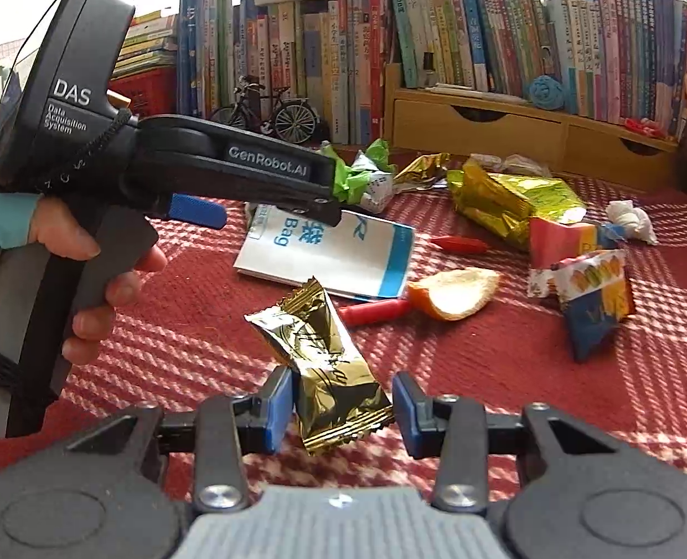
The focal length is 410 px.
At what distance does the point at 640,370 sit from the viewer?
0.644 ft

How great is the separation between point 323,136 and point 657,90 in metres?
0.53

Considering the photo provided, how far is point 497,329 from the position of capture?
232 mm

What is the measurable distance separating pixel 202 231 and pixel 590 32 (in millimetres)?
533

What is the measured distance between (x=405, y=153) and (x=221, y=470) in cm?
51.9

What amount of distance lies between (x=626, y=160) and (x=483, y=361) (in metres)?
0.45

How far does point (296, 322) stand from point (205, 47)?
1.948 ft

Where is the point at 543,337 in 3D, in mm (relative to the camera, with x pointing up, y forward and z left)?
(-35, 225, -120)

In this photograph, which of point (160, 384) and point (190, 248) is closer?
point (160, 384)

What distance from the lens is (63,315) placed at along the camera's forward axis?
137mm

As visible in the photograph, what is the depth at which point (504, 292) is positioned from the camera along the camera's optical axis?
10.29 inches

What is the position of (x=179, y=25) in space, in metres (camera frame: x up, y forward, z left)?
(0.411, 0.539, 0.266)

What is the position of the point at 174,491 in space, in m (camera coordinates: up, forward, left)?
(-0.084, 0.139, 0.067)

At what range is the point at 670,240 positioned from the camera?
0.34 m

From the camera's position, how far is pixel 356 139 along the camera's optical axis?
614mm

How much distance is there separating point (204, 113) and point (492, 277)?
1.835ft

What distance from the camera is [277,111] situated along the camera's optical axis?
601mm

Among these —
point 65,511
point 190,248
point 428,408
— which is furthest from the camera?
point 190,248

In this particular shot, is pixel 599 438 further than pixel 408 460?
No

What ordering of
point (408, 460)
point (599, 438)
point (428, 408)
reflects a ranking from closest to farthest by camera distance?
point (599, 438), point (428, 408), point (408, 460)

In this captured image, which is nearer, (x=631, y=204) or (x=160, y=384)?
(x=160, y=384)

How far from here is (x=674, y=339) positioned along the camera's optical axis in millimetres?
217

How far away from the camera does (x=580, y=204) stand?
30.5cm
